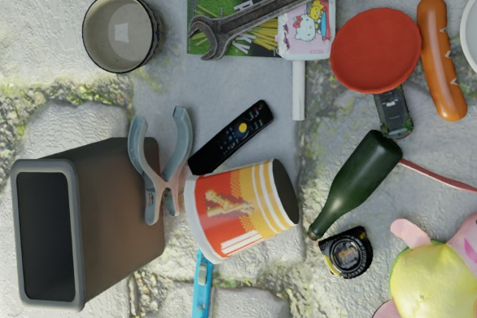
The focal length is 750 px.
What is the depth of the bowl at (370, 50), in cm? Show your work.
Edges: (331, 49), (421, 49)
True span ≈ 11.7 cm
Apparent span = 421 - 331 = 90 px
Distance from the camera = focal length × true span / apparent span = 750 × 11.7 / 90 = 97.5 cm
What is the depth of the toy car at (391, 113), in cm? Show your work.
Edges: (386, 91), (400, 139)
True span ≈ 6.5 cm
Apparent span = √((400 - 386)² + (139 - 91)²) = 50 px
Distance from the camera = focal length × true span / apparent span = 750 × 6.5 / 50 = 97.5 cm
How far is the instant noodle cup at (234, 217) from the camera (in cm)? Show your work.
Edges: (188, 225), (294, 191)
True span ≈ 15.1 cm
Apparent span = √((294 - 188)² + (225 - 191)²) = 111 px
Distance from the camera = focal length × true span / apparent span = 750 × 15.1 / 111 = 102.0 cm
